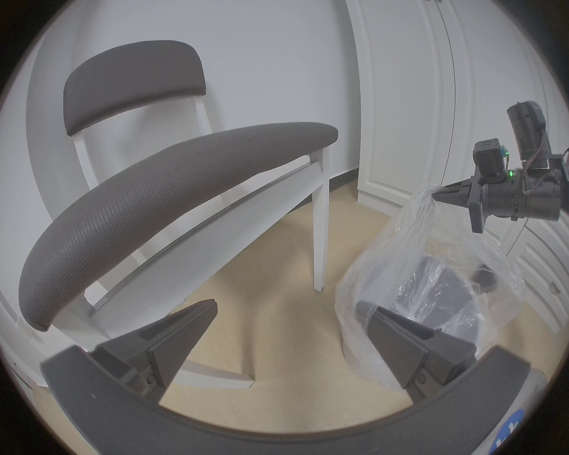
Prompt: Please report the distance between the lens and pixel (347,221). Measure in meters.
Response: It's about 0.723m away.

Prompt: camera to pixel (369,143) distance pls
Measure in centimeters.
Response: The camera is 60.7cm from pixel (369,143).

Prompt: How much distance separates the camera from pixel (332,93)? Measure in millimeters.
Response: It's 654mm away.

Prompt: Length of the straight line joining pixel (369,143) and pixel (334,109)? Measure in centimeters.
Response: It's about 31.6cm.

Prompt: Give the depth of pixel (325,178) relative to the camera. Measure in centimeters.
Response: 25.2cm or so.

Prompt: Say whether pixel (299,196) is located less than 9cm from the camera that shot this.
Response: no

